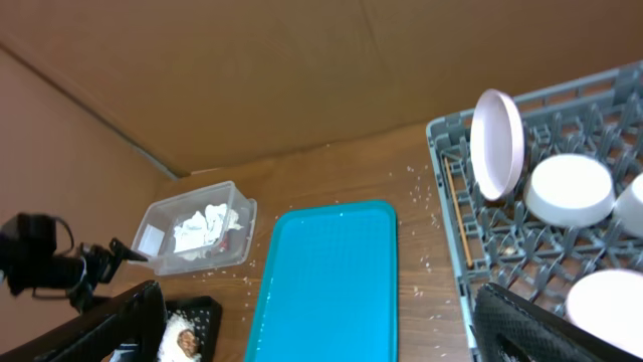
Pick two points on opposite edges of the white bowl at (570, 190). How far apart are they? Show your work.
Actual size ≈ 11.1 cm
Edges: (569, 154), (569, 225)
Apparent size = 225 - 154 = 71 px
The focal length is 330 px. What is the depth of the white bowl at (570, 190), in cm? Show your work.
Distance from the camera = focal length * actual size / apparent size = 330 * 11.1 / 71 = 51.6 cm
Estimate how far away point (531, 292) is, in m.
0.498
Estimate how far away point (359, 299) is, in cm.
62.4
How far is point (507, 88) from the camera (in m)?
0.690
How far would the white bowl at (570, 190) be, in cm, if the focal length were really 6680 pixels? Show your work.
Distance from the camera = focal length * actual size / apparent size = 6680 * 11.1 / 71 = 1044.3 cm
